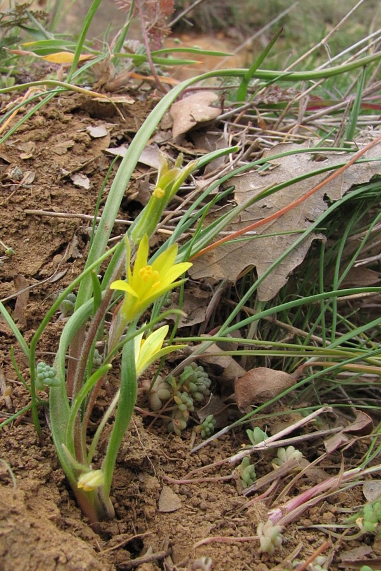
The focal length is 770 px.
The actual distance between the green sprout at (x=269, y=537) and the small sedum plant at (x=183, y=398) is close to 54 mm.
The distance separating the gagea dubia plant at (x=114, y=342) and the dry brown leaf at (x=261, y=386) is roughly 65 mm.
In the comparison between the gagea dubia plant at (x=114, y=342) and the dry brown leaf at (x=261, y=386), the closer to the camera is the gagea dubia plant.
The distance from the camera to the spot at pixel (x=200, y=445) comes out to 234 mm.
